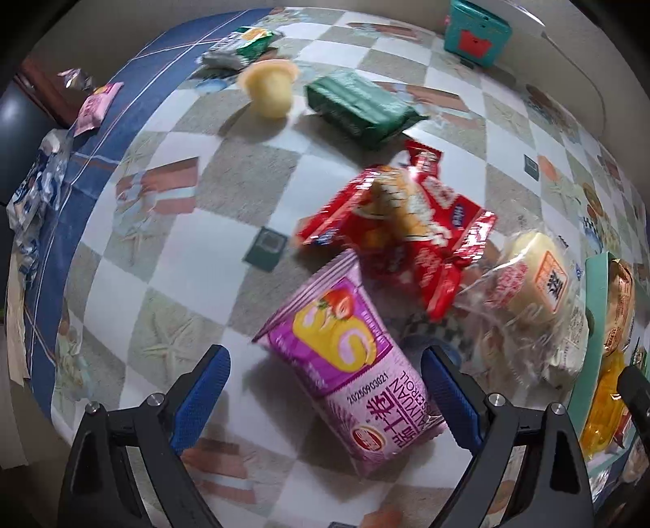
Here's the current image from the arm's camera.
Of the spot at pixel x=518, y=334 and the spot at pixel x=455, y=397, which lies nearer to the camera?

The spot at pixel x=455, y=397

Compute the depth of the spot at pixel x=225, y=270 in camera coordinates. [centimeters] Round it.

14cm

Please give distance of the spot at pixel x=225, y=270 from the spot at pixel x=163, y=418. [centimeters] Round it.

10cm

